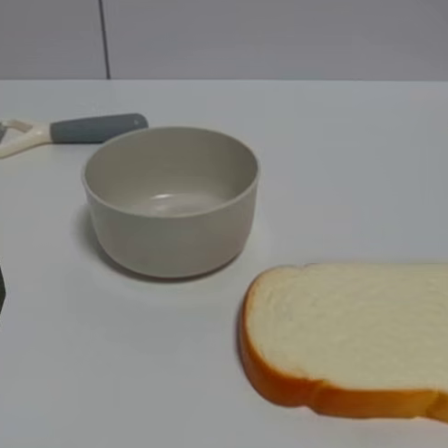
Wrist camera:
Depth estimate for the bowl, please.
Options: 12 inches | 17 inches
17 inches
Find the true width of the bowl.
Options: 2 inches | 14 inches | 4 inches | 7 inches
4 inches
